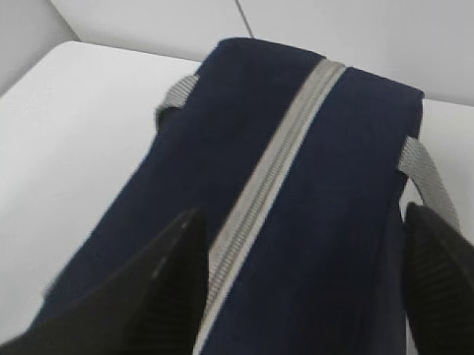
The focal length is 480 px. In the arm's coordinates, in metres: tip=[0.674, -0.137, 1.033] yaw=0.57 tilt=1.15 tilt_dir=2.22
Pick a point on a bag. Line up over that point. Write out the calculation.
Bag: pixel (326, 248)
Going straight down, the gripper lands at: (334, 340)
Offset right in the image ≈ -0.001 m
Offset up in the image ≈ 0.035 m
Image right, in the arm's axes = (cos(yaw), sin(yaw)) = (cos(0.57), sin(0.57)) = (0.842, 0.540)
Image up, in the arm's axes = (-sin(yaw), cos(yaw)) = (-0.540, 0.842)
Move = offset right * image right + offset up * image up = -0.001 * (0.842, 0.540) + 0.035 * (-0.540, 0.842) = (-0.020, 0.029) m
Target = tip + move = (0.674, -0.137) + (-0.020, 0.029) = (0.654, -0.108) m
Distance to move = sqrt((-0.020)^2 + 0.029^2) = 0.035 m
Lined up already (within 0.02 m)? 0.035 >= 0.02, so no
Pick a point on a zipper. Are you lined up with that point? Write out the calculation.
Zipper: pixel (271, 168)
Going straight down, the gripper lands at: (334, 340)
Offset right in the image ≈ -0.024 m
Offset up in the image ≈ 0.074 m
Image right, in the arm's axes = (cos(yaw), sin(yaw)) = (cos(0.57), sin(0.57)) = (0.842, 0.540)
Image up, in the arm's axes = (-sin(yaw), cos(yaw)) = (-0.540, 0.842)
Move = offset right * image right + offset up * image up = -0.024 * (0.842, 0.540) + 0.074 * (-0.540, 0.842) = (-0.060, 0.049) m
Target = tip + move = (0.674, -0.137) + (-0.060, 0.049) = (0.614, -0.088) m
Distance to move = sqrt((-0.060)^2 + 0.049^2) = 0.077 m
Lined up (within 0.02 m)? 0.077 >= 0.02, so no
